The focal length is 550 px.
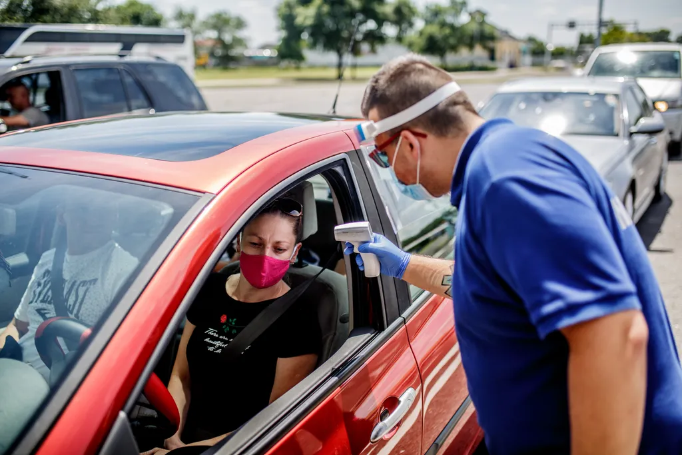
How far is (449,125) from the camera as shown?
136 centimetres

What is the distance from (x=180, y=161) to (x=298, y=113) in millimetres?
1229

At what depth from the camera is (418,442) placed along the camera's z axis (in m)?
1.88

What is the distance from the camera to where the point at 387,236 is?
204 cm

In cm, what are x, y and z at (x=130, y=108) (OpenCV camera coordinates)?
(-257, -145, 672)

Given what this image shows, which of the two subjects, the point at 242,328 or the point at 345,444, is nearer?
the point at 345,444

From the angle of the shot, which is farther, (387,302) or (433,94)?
(387,302)

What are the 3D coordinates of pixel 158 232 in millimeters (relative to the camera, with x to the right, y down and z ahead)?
(-442, 11, 1333)

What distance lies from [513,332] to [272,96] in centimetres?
2779

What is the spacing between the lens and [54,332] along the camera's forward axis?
139cm

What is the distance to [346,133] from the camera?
2.05 m

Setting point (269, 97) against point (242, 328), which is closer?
point (242, 328)

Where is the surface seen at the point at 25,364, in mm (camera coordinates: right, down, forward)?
(-773, 335, 1353)

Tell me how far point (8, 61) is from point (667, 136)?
10640 mm

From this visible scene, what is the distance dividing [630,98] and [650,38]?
71.5 metres

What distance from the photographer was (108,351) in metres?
1.11

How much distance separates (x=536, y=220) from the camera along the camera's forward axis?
3.15ft

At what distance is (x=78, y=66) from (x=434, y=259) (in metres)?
5.75

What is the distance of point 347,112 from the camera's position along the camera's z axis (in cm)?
2058

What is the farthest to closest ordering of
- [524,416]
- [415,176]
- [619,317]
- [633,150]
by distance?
[633,150] → [415,176] → [524,416] → [619,317]

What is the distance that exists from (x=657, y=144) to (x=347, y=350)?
6.07 metres

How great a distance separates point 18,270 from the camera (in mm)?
1677

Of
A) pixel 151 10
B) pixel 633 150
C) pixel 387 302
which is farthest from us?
pixel 151 10
